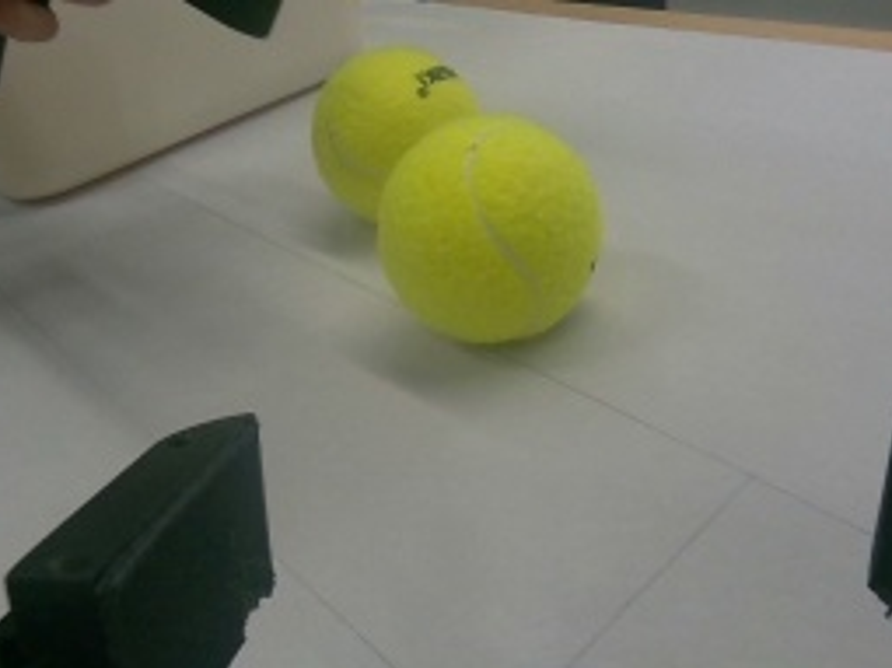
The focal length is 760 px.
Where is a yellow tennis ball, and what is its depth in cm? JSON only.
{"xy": [393, 92], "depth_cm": 27.0}
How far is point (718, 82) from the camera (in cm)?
38.8
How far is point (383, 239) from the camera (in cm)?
21.8
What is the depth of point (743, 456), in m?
0.194
